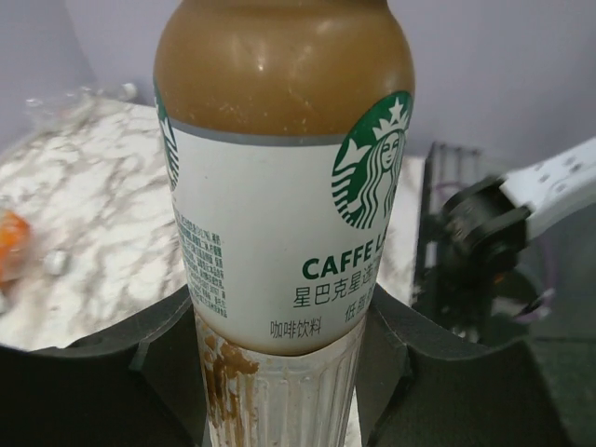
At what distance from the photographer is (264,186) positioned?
6.3 centimetres

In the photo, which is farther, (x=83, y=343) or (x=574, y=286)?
(x=574, y=286)

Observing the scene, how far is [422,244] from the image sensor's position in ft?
1.720

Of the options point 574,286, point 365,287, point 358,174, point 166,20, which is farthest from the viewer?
point 166,20

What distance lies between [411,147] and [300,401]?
67.3cm

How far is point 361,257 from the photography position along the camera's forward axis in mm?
78

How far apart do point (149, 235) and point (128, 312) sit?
12.5 centimetres

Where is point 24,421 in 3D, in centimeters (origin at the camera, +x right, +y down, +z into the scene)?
(-3.5, 2.5, 4.6)

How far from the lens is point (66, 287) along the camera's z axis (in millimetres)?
459

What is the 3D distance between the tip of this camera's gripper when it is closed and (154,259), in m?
0.397

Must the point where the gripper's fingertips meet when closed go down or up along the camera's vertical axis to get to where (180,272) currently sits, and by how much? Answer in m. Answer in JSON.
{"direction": "down", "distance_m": 0.040}

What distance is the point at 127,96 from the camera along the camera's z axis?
2.520ft

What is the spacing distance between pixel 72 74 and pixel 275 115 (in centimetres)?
88.9

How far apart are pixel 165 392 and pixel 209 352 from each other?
1.6 cm

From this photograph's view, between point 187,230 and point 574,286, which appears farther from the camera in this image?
point 574,286

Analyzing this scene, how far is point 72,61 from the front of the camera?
0.742 meters

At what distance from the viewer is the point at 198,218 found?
0.072 metres

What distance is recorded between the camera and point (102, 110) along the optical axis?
2.456 feet

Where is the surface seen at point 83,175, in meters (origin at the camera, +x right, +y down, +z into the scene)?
(-0.365, -0.088, 0.607)

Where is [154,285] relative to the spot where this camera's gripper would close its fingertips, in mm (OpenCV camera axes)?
(-182, 55, 318)

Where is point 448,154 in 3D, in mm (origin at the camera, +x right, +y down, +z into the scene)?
(272, -136, 670)

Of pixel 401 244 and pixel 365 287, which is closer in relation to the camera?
pixel 365 287

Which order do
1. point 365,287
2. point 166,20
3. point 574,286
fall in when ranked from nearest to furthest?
point 365,287
point 574,286
point 166,20

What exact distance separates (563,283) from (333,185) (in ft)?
1.820

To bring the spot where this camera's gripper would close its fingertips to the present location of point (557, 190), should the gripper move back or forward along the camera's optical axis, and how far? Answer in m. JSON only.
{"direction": "forward", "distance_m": 0.213}

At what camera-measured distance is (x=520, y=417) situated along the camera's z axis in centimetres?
3.9

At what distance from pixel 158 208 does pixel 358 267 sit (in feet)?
1.760
